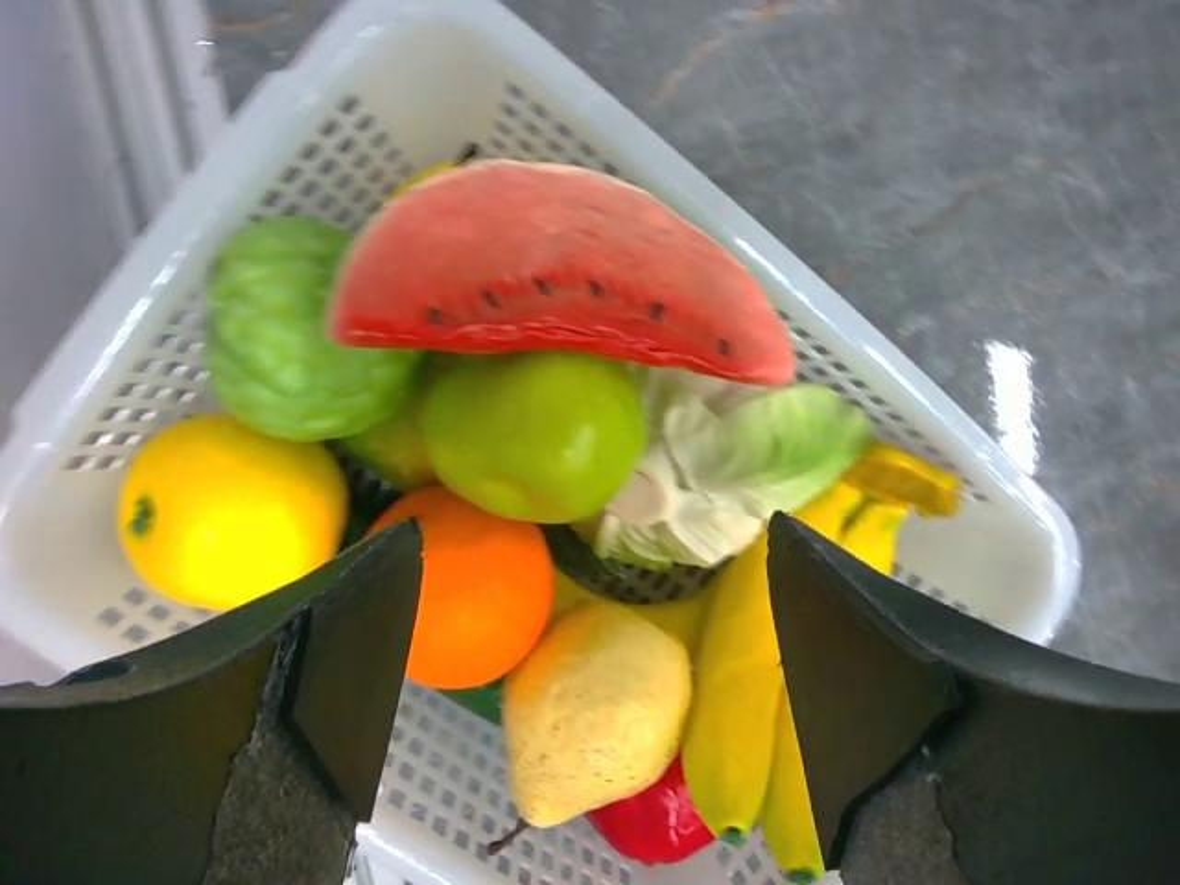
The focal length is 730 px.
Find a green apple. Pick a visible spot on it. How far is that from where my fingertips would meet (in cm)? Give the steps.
Where the fingertips would meet: pixel (592, 535), depth ≈ 14.9 cm
Green apple: pixel (531, 434), depth ≈ 21.9 cm
Ahead = object depth - fingertip depth = 21.9 - 14.9 = 7.0 cm
Right of the fingertips ≈ -1.9 cm
Down from the fingertips ≈ -2.2 cm
Total distance = √(ahead² + right² + down²) = √(7.0² + (-1.9)² + (-2.2)²) = 7.6 cm
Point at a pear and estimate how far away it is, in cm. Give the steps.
Location: (594, 708)
Opposite edges: (516, 808), (664, 631)
Span in the image = √((664 - 516)² + (808 - 631)²) = 231 px
True span ≈ 8.7 cm
Depth = focal length · true span / span in the image = 730 · 8.7 / 231 = 27.5 cm
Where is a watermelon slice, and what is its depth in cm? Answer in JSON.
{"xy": [555, 259], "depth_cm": 21.9}
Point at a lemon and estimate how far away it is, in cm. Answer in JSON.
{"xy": [227, 507], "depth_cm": 24.8}
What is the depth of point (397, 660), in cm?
13.0
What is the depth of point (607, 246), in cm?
22.8
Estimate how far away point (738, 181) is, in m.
0.355
